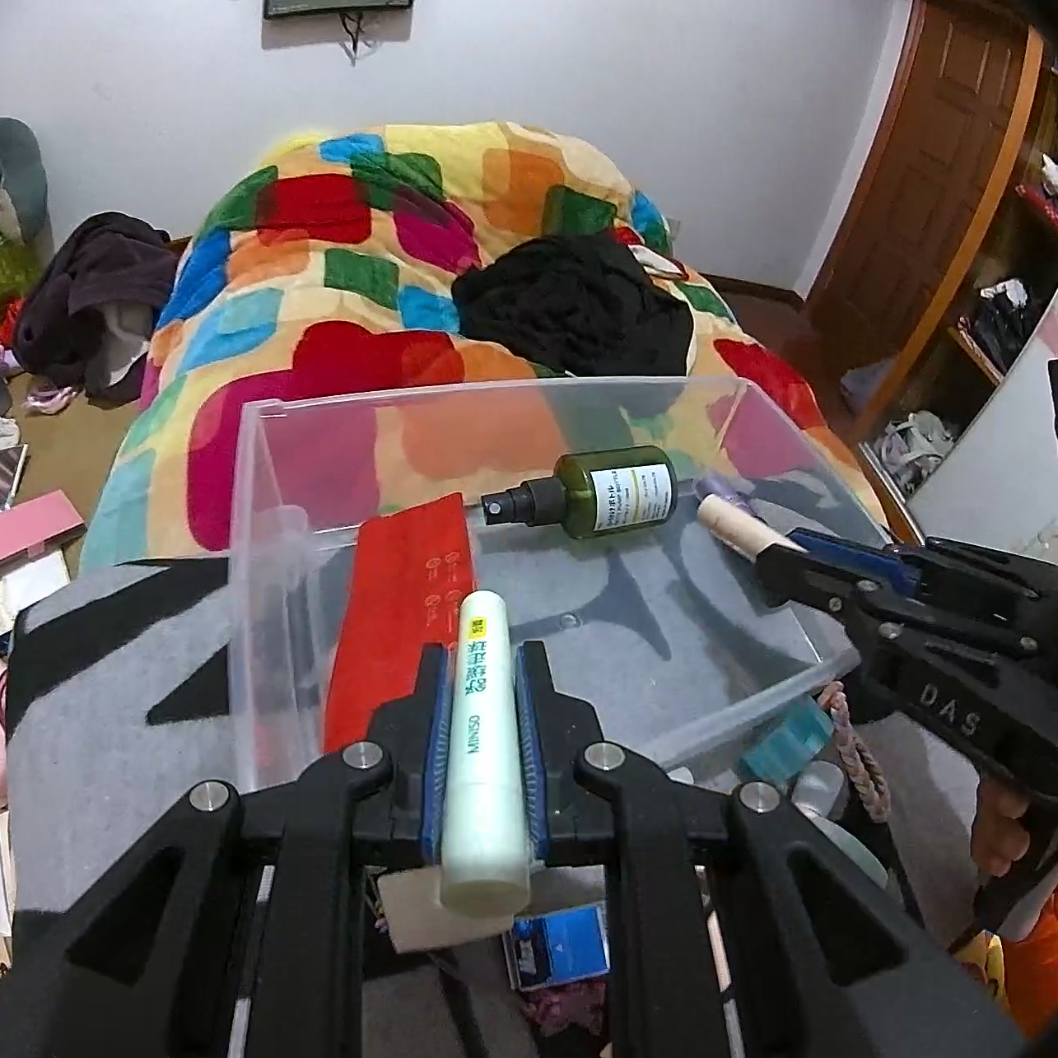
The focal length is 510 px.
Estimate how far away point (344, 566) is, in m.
0.228
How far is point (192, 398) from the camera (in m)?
0.388
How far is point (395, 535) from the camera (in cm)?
22.7
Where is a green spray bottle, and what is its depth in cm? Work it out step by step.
Pixel: (602, 492)
Endpoints: (574, 454), (584, 537)
Span in the image = sqrt((584 - 574)^2 + (537 - 454)^2) = 84 px
True span ≈ 3.9 cm
Distance = focal length * true span / span in the image = 510 * 3.9 / 84 = 23.7 cm
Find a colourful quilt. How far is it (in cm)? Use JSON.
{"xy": [319, 272], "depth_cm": 52.2}
